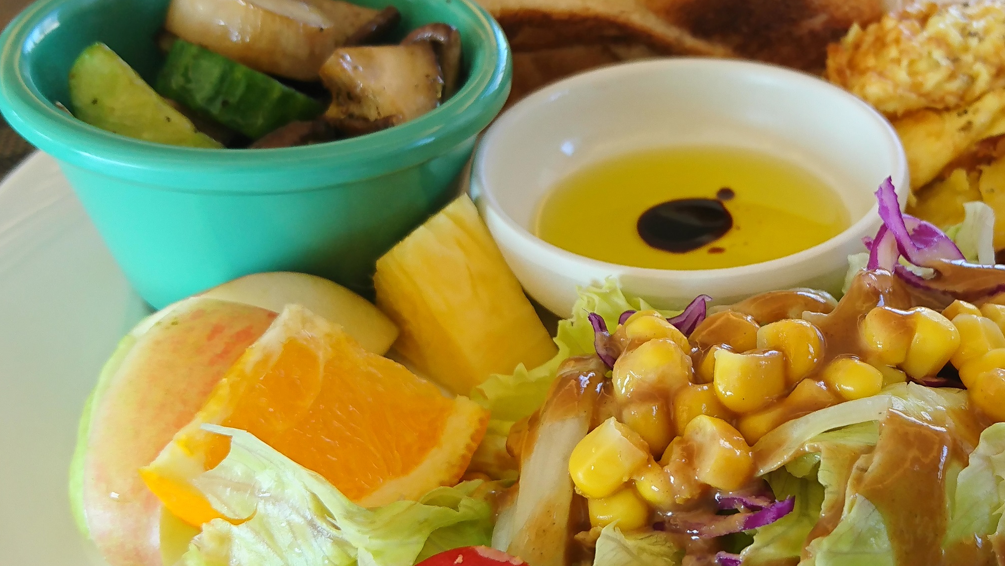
How long is the white dipping bowl at pixel (679, 121) physically? (in centimetres) Use a full sentence.
=> A ruler laid along the white dipping bowl at pixel (679, 121) would read about 8.5 centimeters.
please estimate depth for the orange wedge
(in centimetres) Use a full sentence.
=> The orange wedge is at a depth of 19.7 centimeters.
Need the closer of the teal ceramic bowl at pixel (245, 191) and the white dipping bowl at pixel (679, 121) to the camera. Use a full sentence.
=> Of the teal ceramic bowl at pixel (245, 191) and the white dipping bowl at pixel (679, 121), the lower depth value goes to the teal ceramic bowl.
